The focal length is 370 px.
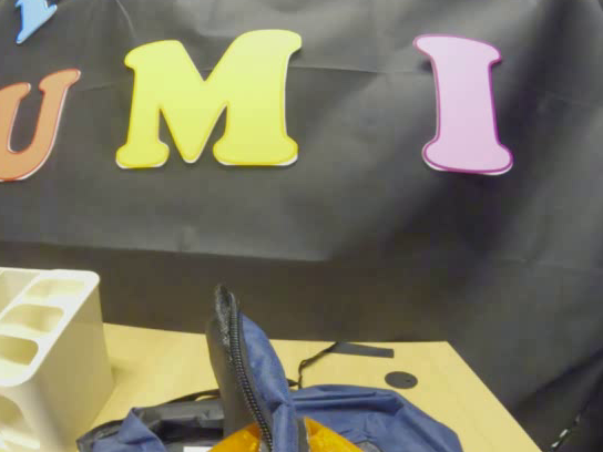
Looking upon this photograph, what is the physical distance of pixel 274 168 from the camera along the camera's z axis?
615mm

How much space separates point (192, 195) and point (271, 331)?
32.1cm

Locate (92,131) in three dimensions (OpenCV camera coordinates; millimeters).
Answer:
(-418, -244, 643)

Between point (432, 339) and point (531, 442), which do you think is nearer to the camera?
point (531, 442)

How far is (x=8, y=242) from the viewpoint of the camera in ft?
2.142

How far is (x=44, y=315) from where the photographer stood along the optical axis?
0.358 meters

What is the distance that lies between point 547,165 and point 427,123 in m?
0.248

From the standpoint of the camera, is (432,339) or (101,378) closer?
(101,378)

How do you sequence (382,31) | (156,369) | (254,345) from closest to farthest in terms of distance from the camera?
(254,345)
(156,369)
(382,31)

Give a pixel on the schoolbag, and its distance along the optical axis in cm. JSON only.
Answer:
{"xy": [355, 424], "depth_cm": 34.7}

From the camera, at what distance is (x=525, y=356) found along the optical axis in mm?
591

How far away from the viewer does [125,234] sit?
0.638 m

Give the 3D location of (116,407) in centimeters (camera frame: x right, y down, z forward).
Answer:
(-25.1, 26.6, 38.5)

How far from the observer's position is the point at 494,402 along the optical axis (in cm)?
43.9

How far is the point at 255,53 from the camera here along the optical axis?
61.2 cm

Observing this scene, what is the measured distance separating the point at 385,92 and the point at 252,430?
2.007ft

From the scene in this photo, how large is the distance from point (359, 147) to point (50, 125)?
66.1 cm

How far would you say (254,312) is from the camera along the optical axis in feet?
2.116
